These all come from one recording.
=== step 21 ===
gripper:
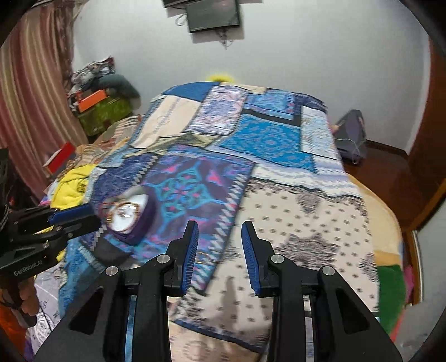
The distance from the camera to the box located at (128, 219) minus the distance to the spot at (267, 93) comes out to -39.4 cm.
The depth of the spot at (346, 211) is 20.4 cm.
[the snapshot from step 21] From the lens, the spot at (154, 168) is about 34.2 cm away.
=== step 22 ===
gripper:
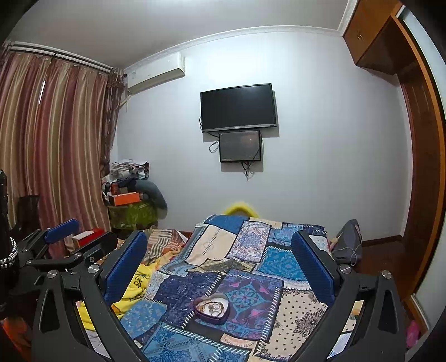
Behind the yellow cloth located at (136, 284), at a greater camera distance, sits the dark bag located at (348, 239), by 61.9 cm.
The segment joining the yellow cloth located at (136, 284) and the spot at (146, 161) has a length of 161.7 cm.
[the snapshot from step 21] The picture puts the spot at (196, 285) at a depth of 19.3 cm.
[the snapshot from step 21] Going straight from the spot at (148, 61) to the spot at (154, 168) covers 149.7 cm.
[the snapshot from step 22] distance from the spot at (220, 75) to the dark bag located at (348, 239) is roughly 209.9 cm
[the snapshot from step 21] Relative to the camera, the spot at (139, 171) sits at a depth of 34.4 cm.
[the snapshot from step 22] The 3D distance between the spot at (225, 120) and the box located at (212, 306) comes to 152.1 cm.
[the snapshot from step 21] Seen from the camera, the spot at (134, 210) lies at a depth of 25.6 cm.
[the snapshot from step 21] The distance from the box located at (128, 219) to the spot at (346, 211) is 34.0 cm.
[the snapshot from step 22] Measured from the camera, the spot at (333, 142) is 133.8 cm away.
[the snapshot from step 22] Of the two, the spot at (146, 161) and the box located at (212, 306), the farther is the spot at (146, 161).
